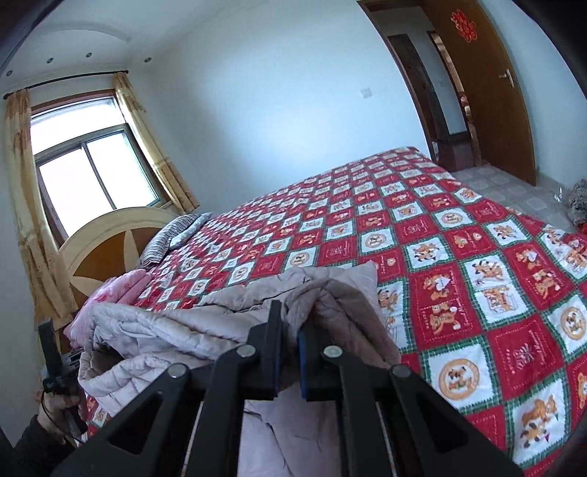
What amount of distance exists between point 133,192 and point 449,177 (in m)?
2.332

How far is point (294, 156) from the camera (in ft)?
7.104

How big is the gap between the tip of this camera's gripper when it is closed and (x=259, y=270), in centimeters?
49.6

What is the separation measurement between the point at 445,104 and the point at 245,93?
10.866 feet

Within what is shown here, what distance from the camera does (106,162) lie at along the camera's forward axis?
1454mm

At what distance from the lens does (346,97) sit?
68.59 inches

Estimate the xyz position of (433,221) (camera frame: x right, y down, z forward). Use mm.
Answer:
(331, -67, 429)

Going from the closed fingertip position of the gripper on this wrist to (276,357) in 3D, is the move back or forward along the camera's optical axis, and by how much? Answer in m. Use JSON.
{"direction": "back", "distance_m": 0.052}

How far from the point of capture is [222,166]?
2368 millimetres

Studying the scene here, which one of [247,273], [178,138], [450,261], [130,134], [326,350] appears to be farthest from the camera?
[178,138]

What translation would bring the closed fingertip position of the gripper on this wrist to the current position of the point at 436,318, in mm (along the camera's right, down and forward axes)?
(207, 58, 123)

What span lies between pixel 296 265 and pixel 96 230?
154.0 centimetres

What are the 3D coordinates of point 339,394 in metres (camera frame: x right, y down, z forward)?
(0.017, 0.047, 0.062)

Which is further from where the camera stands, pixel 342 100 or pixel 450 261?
pixel 342 100

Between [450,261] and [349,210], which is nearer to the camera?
[450,261]

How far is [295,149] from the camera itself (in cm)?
212.0

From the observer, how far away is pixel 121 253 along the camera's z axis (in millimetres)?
1363

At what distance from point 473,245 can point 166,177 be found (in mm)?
2259

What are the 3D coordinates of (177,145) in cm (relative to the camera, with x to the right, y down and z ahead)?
(-127.8, -122.8, 218.6)

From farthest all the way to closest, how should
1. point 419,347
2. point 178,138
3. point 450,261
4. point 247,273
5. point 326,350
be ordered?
point 178,138 → point 247,273 → point 450,261 → point 419,347 → point 326,350

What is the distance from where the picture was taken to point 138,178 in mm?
1807

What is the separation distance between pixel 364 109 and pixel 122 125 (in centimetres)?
243.0

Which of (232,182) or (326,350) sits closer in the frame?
(326,350)

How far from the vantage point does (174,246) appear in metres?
1.415

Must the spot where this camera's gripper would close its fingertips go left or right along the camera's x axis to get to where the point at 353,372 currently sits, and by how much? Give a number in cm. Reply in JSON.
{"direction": "right", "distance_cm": 2.1}

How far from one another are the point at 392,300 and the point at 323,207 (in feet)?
1.842

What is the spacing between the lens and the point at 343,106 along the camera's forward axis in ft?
5.901
